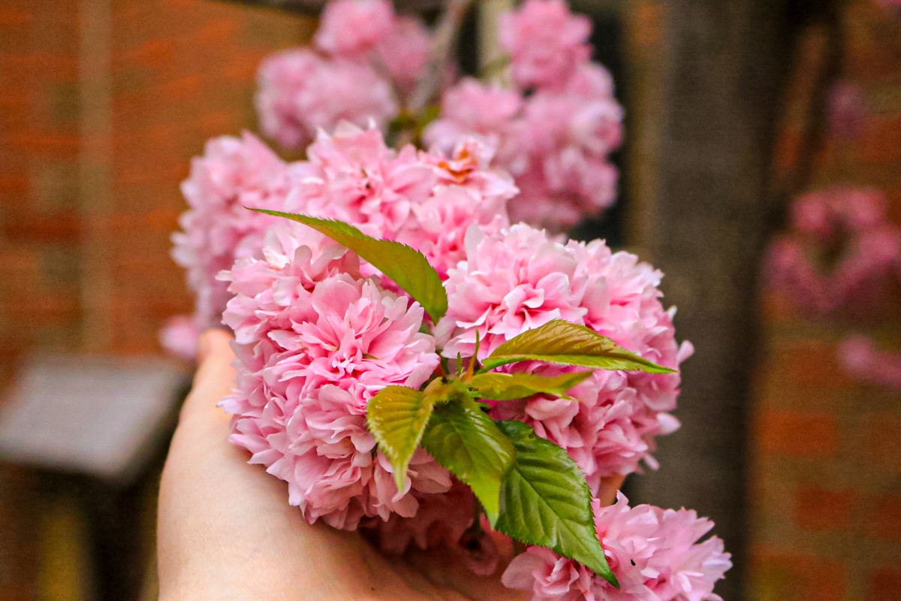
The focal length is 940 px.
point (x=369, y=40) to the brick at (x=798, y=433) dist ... 1.48 m
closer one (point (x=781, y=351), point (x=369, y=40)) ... point (x=369, y=40)
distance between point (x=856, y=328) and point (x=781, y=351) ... 0.18 m
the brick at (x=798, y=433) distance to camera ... 2.30 m
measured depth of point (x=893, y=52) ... 2.16 m
